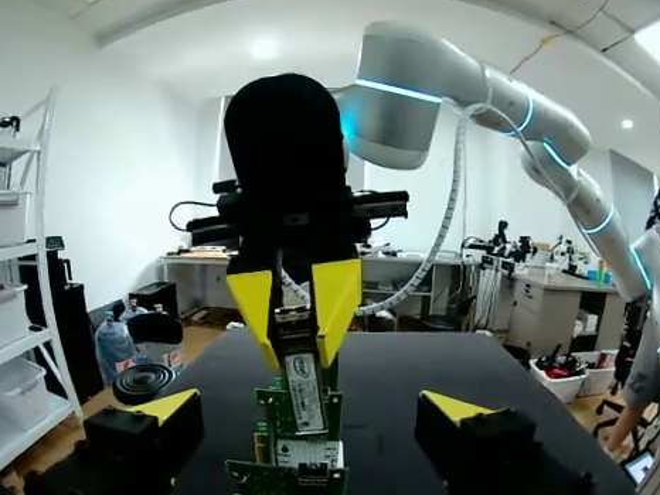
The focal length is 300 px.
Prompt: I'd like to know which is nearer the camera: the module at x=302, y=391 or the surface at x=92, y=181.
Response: module at x=302, y=391

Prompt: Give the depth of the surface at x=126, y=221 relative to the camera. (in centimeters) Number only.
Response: 211.8

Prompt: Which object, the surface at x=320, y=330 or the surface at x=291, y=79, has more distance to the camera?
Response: surface at x=291, y=79

